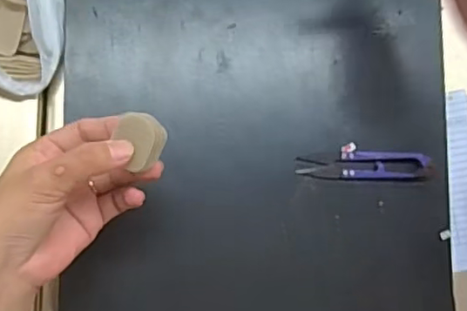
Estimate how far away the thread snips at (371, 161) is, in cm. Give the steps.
Edge pixels: (295, 162), (431, 162)
True span ≈ 10.5 cm
Apparent span = 431 - 295 = 136 px
Focal length ≈ 570 px
Depth = focal length × true span / apparent span = 570 × 10.5 / 136 = 44.0 cm
